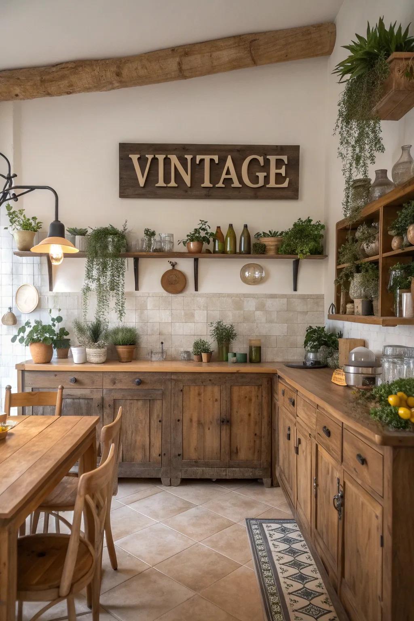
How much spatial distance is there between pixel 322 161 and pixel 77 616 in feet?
13.7

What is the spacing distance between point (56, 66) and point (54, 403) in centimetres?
300

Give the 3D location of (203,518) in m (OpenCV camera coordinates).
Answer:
(-0.03, 1.54, 3.43)

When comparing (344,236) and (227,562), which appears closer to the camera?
(227,562)

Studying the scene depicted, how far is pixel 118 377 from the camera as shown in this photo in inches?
161

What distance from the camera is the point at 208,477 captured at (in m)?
4.08

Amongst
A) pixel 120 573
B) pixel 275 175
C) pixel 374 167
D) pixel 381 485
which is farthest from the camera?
pixel 275 175

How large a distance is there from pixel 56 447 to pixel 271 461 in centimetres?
231

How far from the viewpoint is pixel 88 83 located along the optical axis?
13.7ft

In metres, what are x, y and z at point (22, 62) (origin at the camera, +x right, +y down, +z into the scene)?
(-1.63, -2.20, 4.12)

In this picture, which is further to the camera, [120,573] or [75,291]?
[75,291]

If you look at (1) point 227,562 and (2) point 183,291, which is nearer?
(1) point 227,562

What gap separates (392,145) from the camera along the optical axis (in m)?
3.10

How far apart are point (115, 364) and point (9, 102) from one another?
278 cm

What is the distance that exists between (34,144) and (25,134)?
0.43 ft

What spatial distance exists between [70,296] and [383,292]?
3.04m

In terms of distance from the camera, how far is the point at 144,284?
4.64m

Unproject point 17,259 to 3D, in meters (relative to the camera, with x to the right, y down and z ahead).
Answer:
(-1.88, -0.50, 4.61)

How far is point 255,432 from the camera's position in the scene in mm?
4090

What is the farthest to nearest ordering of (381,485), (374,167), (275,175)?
(275,175)
(374,167)
(381,485)

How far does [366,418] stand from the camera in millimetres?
2090

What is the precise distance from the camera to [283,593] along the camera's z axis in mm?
2521

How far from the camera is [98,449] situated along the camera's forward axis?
12.2 feet
